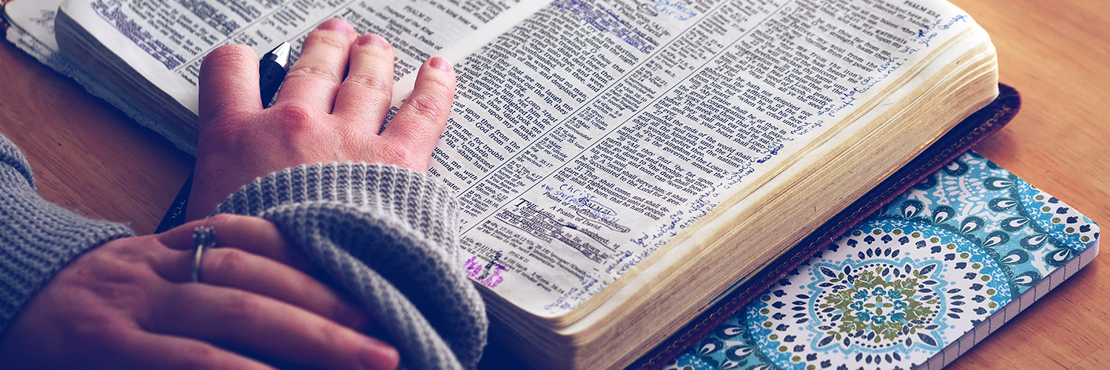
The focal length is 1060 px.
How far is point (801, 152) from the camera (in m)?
0.39
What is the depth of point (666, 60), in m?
0.43
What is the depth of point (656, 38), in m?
0.45
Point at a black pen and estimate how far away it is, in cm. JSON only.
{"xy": [268, 91], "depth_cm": 42.4}
